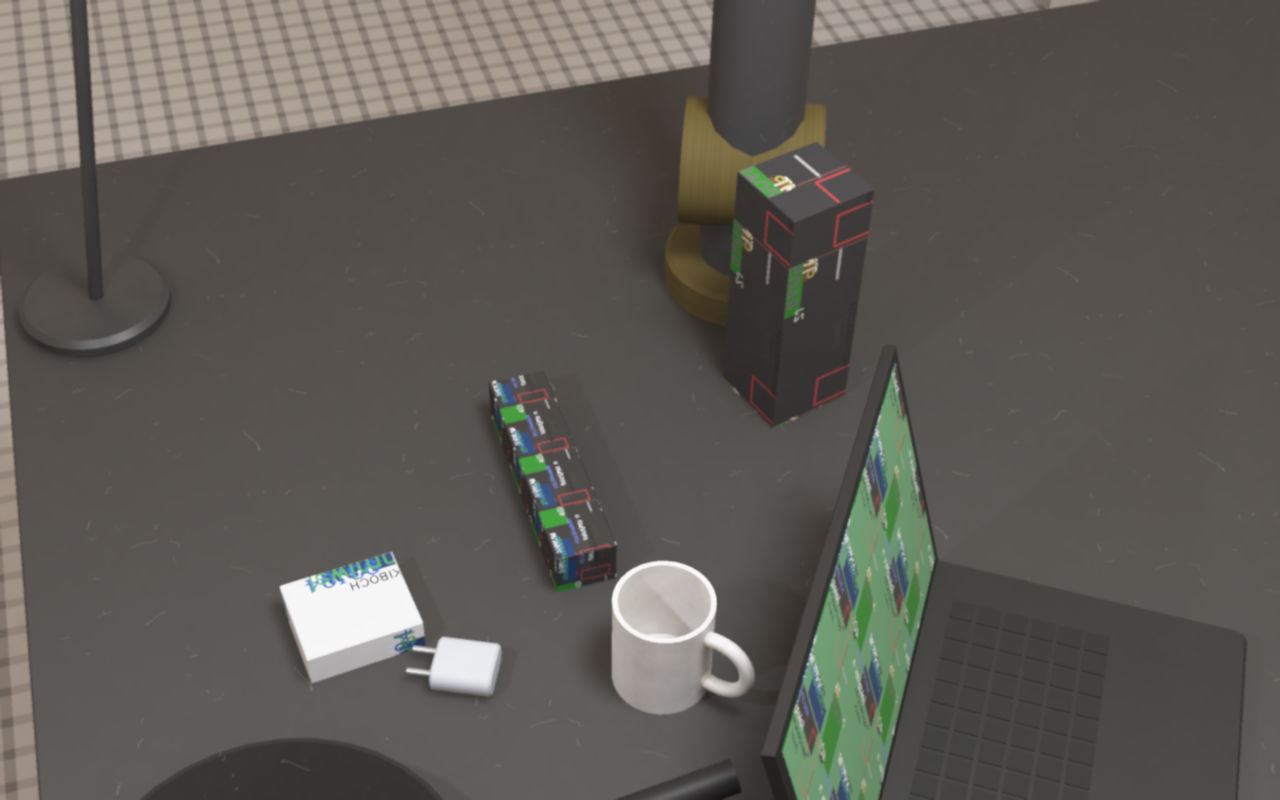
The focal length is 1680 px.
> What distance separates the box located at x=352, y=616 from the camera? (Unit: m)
The scene depth at the box located at x=352, y=616 is 1.17 m.
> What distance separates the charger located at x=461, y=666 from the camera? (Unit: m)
The scene depth at the charger located at x=461, y=666 is 1.15 m.
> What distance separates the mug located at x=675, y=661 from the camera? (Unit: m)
The scene depth at the mug located at x=675, y=661 is 1.11 m.
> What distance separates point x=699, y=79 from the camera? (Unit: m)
The scene depth at point x=699, y=79 is 1.70 m.
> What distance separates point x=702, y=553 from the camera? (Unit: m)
The scene depth at point x=702, y=553 is 1.25 m.
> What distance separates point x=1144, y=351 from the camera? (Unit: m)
The scene depth at point x=1144, y=351 is 1.42 m.
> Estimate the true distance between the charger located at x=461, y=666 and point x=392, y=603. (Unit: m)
The vector from the charger located at x=461, y=666 to point x=392, y=603 has a length of 0.07 m.
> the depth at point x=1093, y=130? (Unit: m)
The camera is separated from point x=1093, y=130 by 1.65 m.
